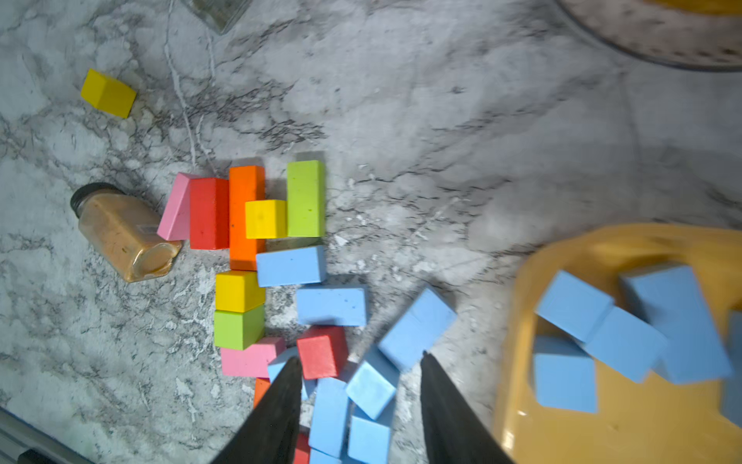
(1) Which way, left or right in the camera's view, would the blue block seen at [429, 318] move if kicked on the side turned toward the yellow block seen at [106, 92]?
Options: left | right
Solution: right
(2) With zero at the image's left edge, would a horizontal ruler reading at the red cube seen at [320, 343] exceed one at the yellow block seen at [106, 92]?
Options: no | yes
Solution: yes
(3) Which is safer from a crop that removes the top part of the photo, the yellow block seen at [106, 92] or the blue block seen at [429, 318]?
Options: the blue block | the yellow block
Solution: the blue block
